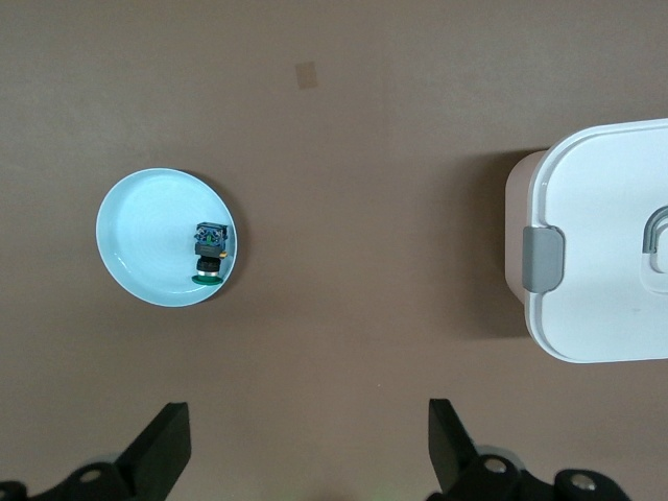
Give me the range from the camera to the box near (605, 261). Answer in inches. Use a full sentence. The z-distance from the camera to the box near (605, 261) is 15.1 in.
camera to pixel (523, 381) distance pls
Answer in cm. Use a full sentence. The distance from the camera to pixel (523, 381) is 58.5 cm.
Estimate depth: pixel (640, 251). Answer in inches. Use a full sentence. The z-distance from the camera to pixel (640, 251) is 15.0 in.
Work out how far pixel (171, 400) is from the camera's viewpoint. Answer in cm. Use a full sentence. Pixel (171, 400) appears at a camera distance of 60.2 cm.
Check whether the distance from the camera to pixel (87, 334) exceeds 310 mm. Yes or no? Yes
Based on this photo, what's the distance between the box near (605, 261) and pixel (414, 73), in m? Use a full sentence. The estimated distance from pixel (414, 73) to the box near (605, 261) is 0.298 m.
